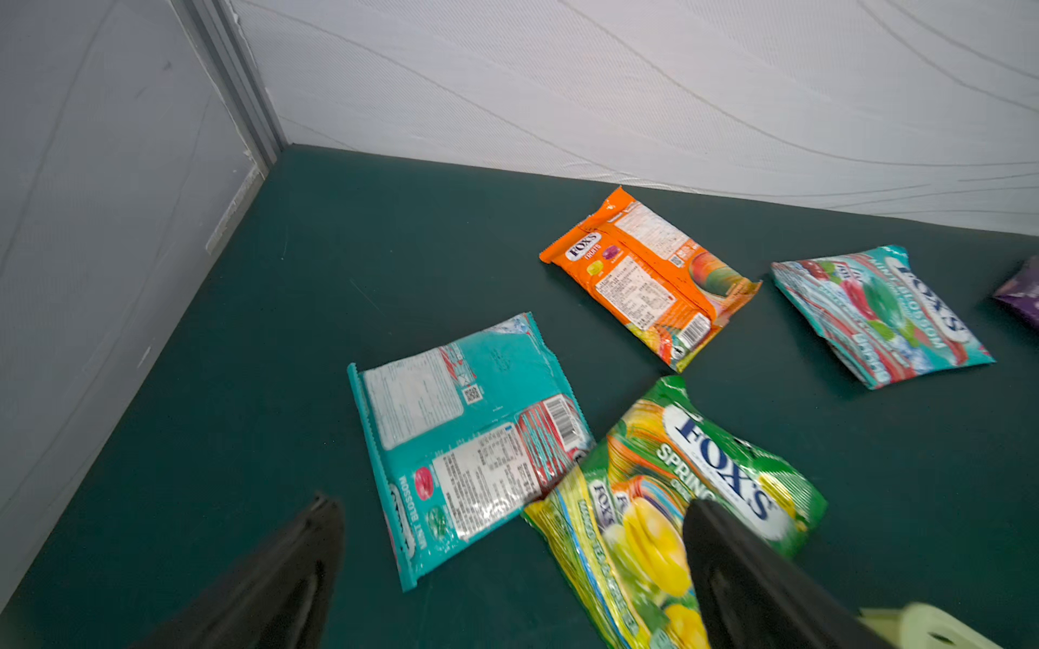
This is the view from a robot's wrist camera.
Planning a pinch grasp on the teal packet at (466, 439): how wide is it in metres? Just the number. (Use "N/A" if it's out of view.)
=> 0.146
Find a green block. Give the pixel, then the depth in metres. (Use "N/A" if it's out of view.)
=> N/A
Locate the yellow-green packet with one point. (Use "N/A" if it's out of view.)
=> (673, 494)
